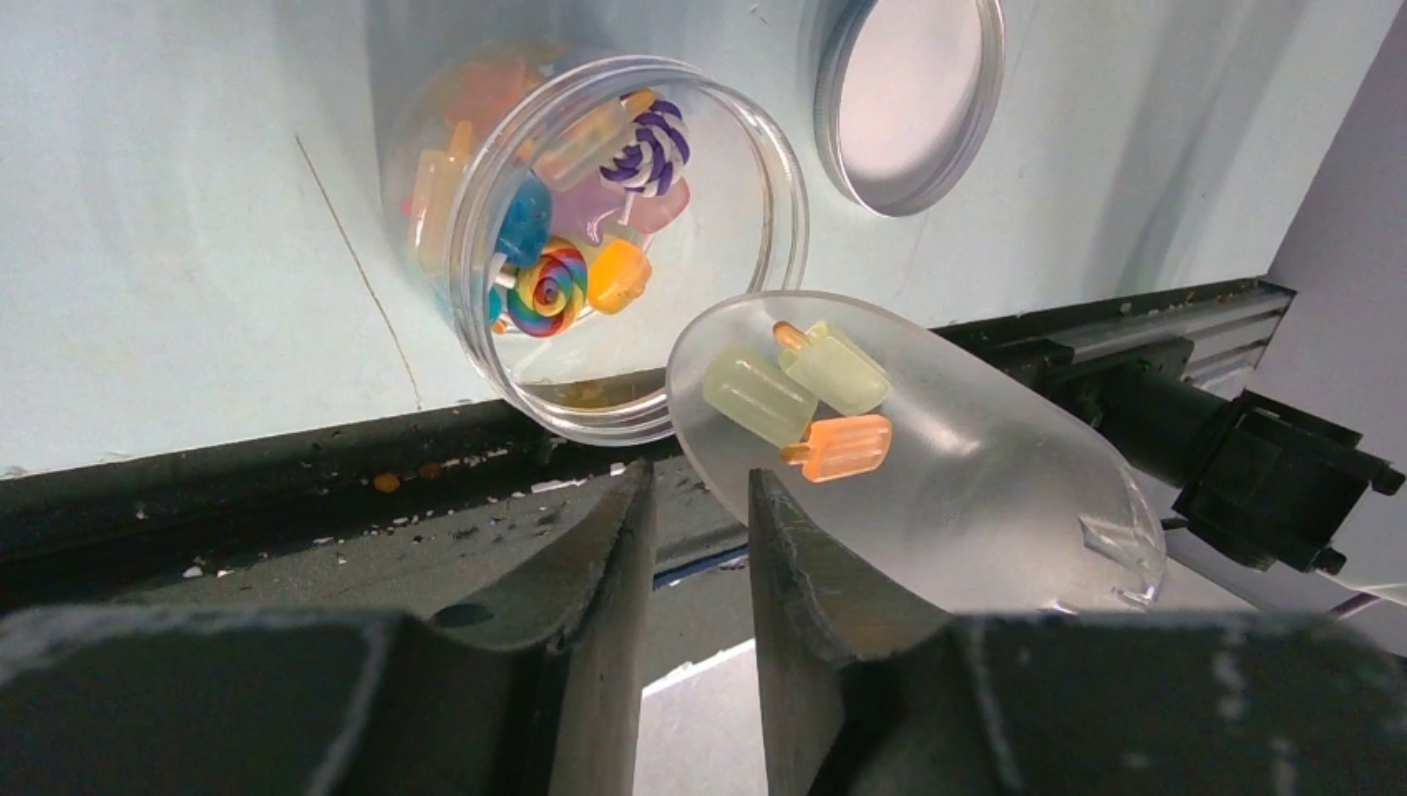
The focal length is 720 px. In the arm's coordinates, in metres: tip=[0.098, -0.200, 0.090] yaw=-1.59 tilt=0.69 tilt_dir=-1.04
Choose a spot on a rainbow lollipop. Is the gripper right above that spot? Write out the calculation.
Rainbow lollipop: at (550, 291)
Spot straight below the gripper: (624, 419)
Gap right in the image: about 0.002 m
Gap up in the image: about 0.019 m
Image right, in the arm's axes = (cos(yaw), sin(yaw)) = (cos(-1.59), sin(-1.59)) = (-0.019, -1.000)
Image up, in the arm's axes = (-sin(yaw), cos(yaw)) = (1.000, -0.019)
Move = gap right * image right + gap up * image up = 0.002 * (-0.019, -1.000) + 0.019 * (1.000, -0.019) = (0.019, -0.002) m
Goal = tip + move = (0.098, -0.200) + (0.019, -0.002) = (0.117, -0.202) m
Length of the move = sqrt(0.019^2 + (-0.002)^2) = 0.019 m
Lined up (within 0.02 m)? 0.019 < 0.02, so yes
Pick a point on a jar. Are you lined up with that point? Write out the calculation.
Jar: at (515, 133)
Spot straight below the gripper: (624, 419)
Gap right in the image: about -0.017 m
Gap up in the image: about 0.068 m
Image right, in the arm's axes = (cos(yaw), sin(yaw)) = (cos(-1.59), sin(-1.59)) = (-0.019, -1.000)
Image up, in the arm's axes = (-sin(yaw), cos(yaw)) = (1.000, -0.019)
Move = gap right * image right + gap up * image up = -0.017 * (-0.019, -1.000) + 0.068 * (1.000, -0.019) = (0.068, 0.016) m
Goal = tip + move = (0.098, -0.200) + (0.068, 0.016) = (0.166, -0.184) m
Length of the move = sqrt(0.068^2 + 0.016^2) = 0.070 m
Lined up (within 0.02 m)? 0.070 >= 0.02, so no
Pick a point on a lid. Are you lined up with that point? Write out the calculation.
Lid: at (911, 62)
Spot straight below the gripper: (624, 419)
Gap right in the image: about 0.150 m
Gap up in the image: about 0.066 m
Image right, in the arm's axes = (cos(yaw), sin(yaw)) = (cos(-1.59), sin(-1.59)) = (-0.019, -1.000)
Image up, in the arm's axes = (-sin(yaw), cos(yaw)) = (1.000, -0.019)
Move = gap right * image right + gap up * image up = 0.150 * (-0.019, -1.000) + 0.066 * (1.000, -0.019) = (0.063, -0.151) m
Goal = tip + move = (0.098, -0.200) + (0.063, -0.151) = (0.161, -0.351) m
Length of the move = sqrt(0.063^2 + (-0.151)^2) = 0.164 m
Lined up (within 0.02 m)? 0.164 >= 0.02, so no
